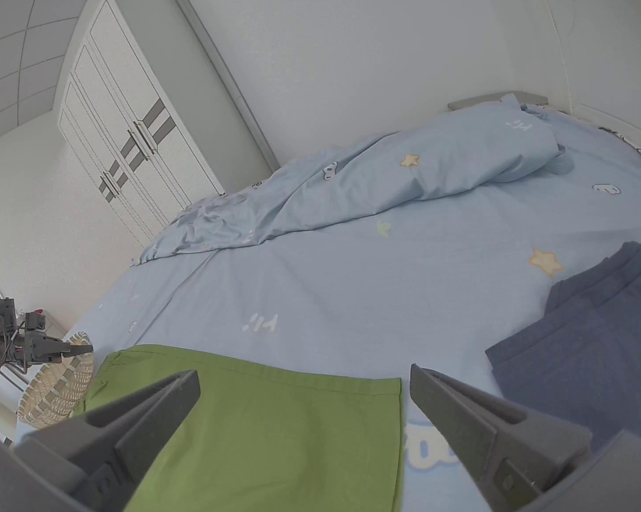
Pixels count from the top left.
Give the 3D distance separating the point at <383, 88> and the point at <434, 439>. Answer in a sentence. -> Measured in 3D, the distance from the point at <383, 88> to the point at <434, 439> is 141.7cm.
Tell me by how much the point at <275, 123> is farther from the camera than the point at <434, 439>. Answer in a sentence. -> Along the depth axis, the point at <275, 123> lies beyond the point at <434, 439> by 123.6cm.
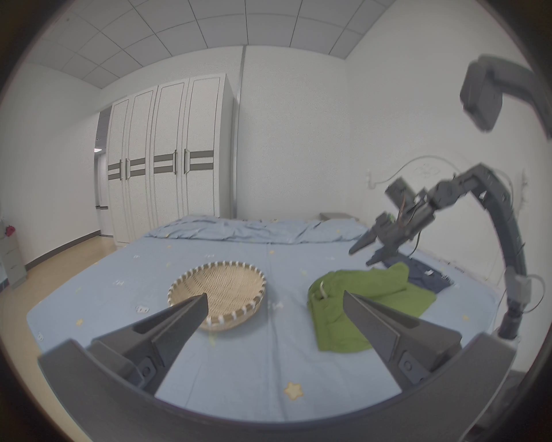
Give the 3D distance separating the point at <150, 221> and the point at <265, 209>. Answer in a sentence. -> Measured in 3D, the distance from the point at <150, 221> to the point at <265, 209> is 139.6cm.
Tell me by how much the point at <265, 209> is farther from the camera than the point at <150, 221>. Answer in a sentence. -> Along the depth axis, the point at <265, 209> lies beyond the point at <150, 221> by 61.2cm.
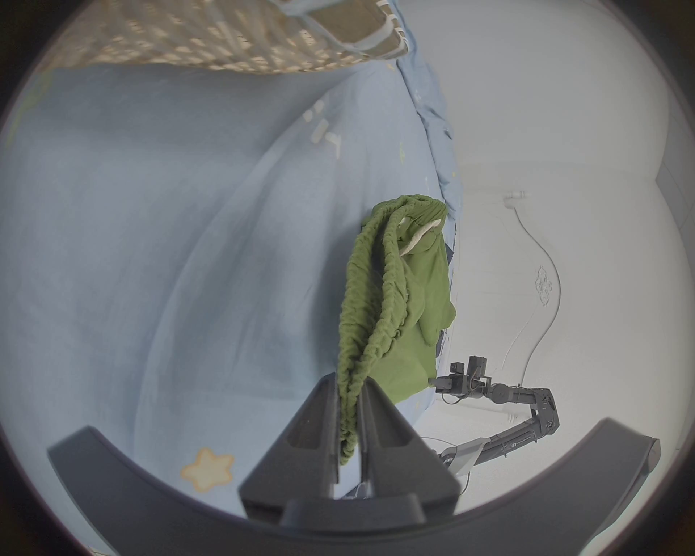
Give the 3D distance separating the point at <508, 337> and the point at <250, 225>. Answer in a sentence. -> Measured in 3D, the distance from the point at <508, 337> to the point at <250, 225> is 114.4cm.
